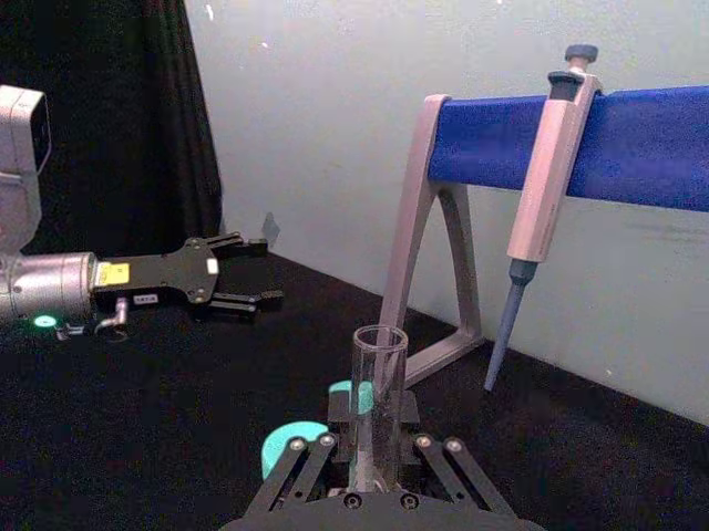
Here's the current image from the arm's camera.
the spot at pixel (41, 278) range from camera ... 32.8 centimetres
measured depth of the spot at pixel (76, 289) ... 33.2 centimetres
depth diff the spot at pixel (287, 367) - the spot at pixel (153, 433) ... 9.3 centimetres
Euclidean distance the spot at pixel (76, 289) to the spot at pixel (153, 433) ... 14.1 centimetres
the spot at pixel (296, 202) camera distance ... 76.9 centimetres
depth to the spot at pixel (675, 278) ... 36.2 centimetres
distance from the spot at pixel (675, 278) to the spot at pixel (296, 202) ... 56.2 centimetres
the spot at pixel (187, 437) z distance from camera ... 37.0 centimetres
